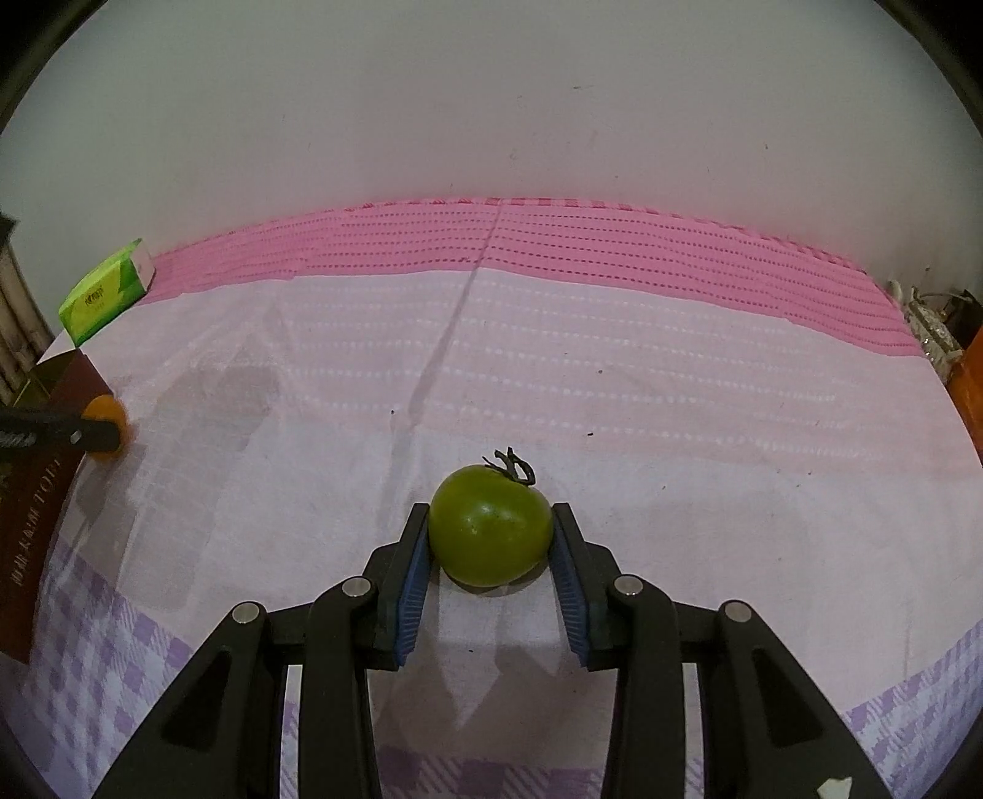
Q1. Distance of the green fruit from the lens in cm?
A1. 9.7

Q2. What would you say the width of the green fruit is in cm?
A2. 3.5

